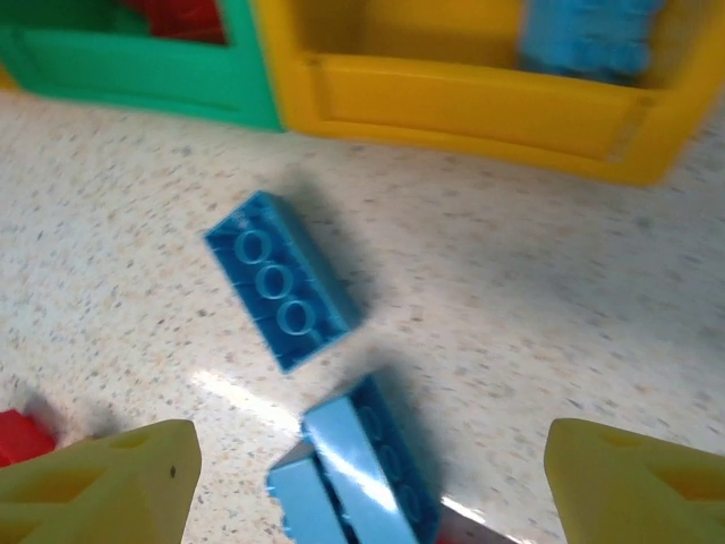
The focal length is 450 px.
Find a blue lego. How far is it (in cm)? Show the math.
Pixel: (300, 306)
Endpoints: (236, 209), (324, 347)
Apparent size = sqrt((324 - 236)**2 + (347 - 209)**2) = 164 px
True size ~ 6.2 cm
Distance from the camera = focal length * true size / apparent size = 450 * 6.2 / 164 = 17.0 cm
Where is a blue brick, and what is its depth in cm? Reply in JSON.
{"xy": [354, 433], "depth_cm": 15.1}
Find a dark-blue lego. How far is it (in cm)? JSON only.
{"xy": [578, 39], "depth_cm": 12.7}
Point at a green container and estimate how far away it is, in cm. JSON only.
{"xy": [79, 50], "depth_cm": 16.1}
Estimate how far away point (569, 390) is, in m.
0.161
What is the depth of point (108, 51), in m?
0.157
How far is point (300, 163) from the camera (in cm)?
18.8
